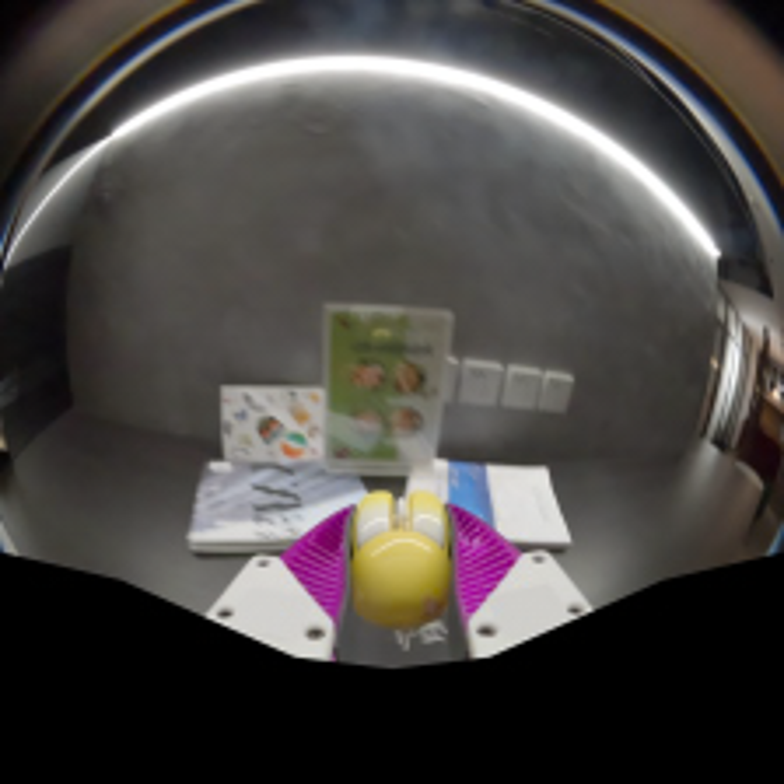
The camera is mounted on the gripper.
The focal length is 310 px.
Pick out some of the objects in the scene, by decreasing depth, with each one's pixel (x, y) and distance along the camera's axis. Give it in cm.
- white wall socket: [558, 390], 65.2 cm
- white wall socket: [519, 383], 63.8 cm
- white wall socket: [481, 383], 63.0 cm
- white wall socket: [449, 386], 62.8 cm
- white patterned card: [257, 421], 56.3 cm
- blue and white book: [519, 502], 51.2 cm
- blue and white book: [239, 505], 42.5 cm

